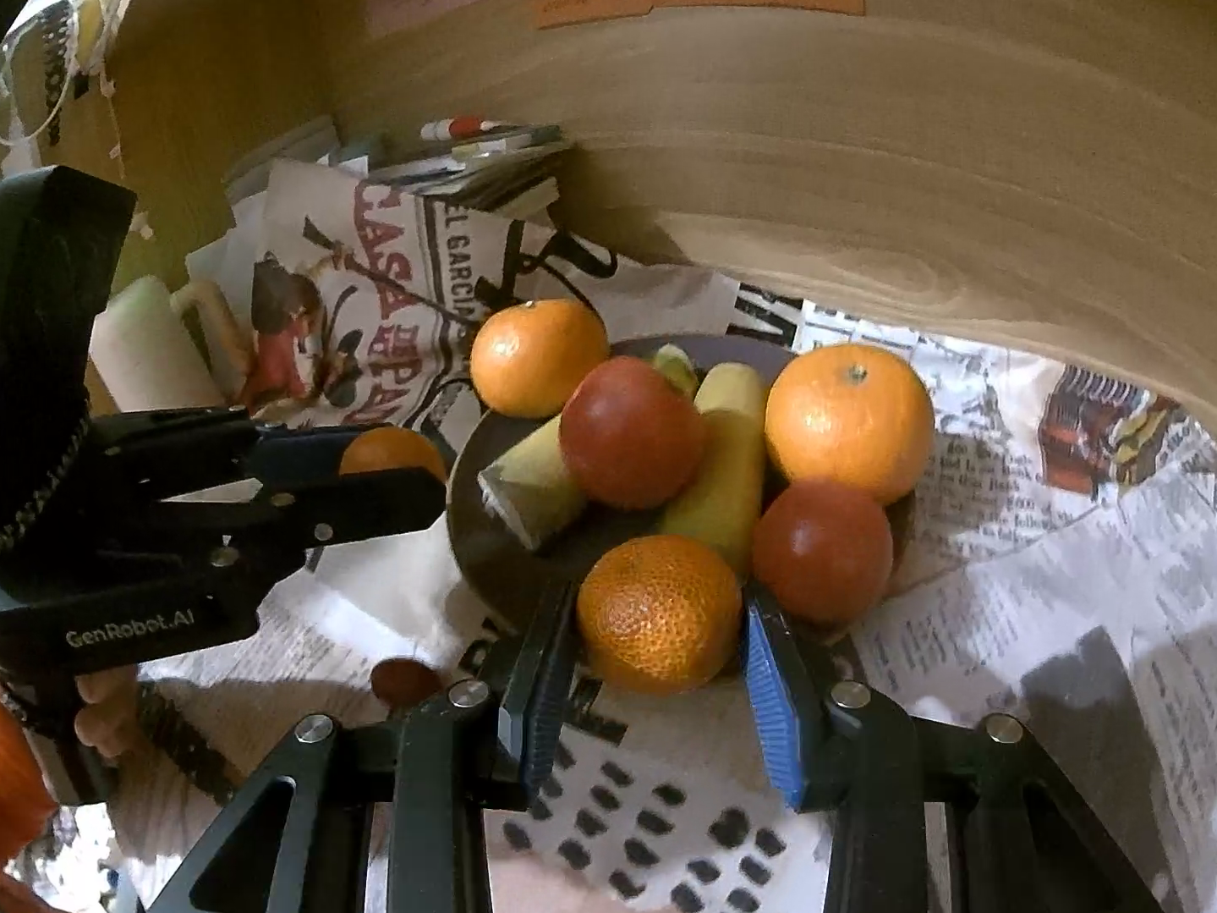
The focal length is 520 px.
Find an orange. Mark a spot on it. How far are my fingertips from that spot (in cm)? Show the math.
Where the fingertips would meet: at (660, 613), depth ≈ 12.9 cm
Orange: at (657, 605), depth ≈ 9.7 cm
Forward = object depth - fingertip depth = 9.7 - 12.9 = -3.2 cm
Right of the fingertips ≈ -0.1 cm
Down from the fingertips ≈ -1.1 cm
Total distance = √(forward² + right² + down²) = √((-3.2)² + (-0.1)² + (-1.1)²) = 3.4 cm
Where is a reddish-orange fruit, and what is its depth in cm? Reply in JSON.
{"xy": [821, 544], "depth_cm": 14.4}
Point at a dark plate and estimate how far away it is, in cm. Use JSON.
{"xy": [507, 574], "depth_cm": 18.1}
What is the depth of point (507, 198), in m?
0.271
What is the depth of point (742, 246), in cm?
29.5
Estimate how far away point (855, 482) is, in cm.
16.5
